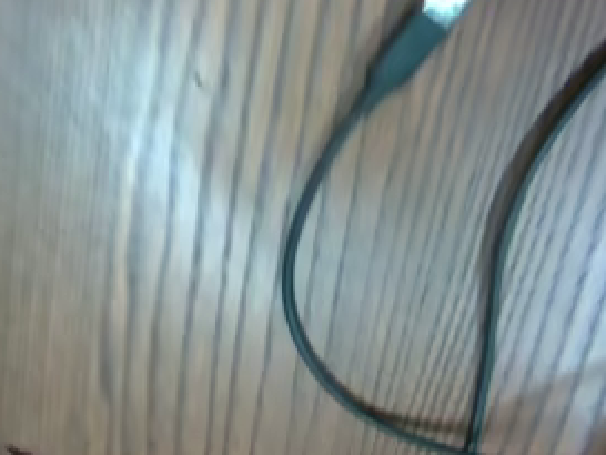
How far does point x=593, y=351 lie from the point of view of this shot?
Its depth is about 269 mm.
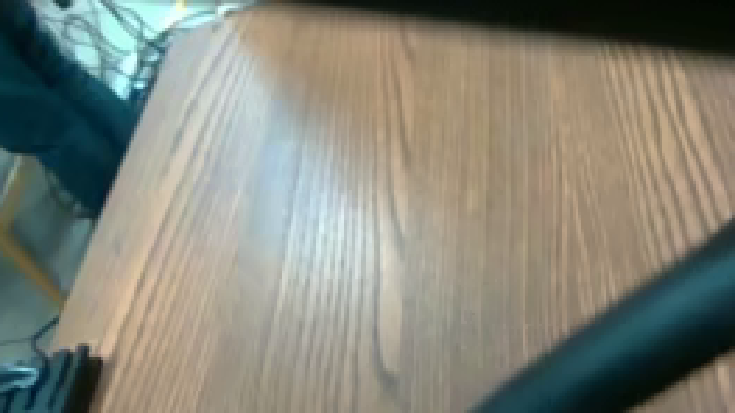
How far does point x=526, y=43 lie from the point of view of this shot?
Its depth is about 585 mm.
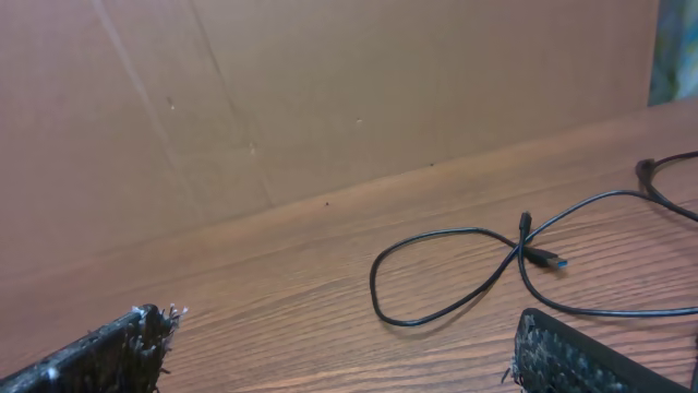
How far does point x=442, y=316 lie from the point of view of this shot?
Its depth is about 324 mm.
